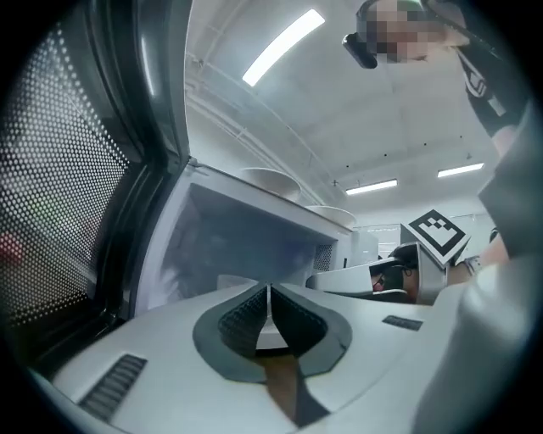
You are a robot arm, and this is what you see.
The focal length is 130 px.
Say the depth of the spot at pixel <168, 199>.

Looks like 12.9 cm.

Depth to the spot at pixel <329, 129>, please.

Roughly 233.1 cm.

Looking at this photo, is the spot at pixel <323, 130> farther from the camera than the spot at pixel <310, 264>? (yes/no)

Yes

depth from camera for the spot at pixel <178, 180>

The depth is 14.1 cm.

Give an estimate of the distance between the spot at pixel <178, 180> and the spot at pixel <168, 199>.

Just about 2.9 cm.

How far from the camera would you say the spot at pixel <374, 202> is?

The spot at pixel <374, 202> sits about 327.3 cm away.

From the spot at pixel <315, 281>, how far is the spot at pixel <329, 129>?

Close to 321.7 cm.

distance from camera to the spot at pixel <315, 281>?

Estimated at 12.6 cm.

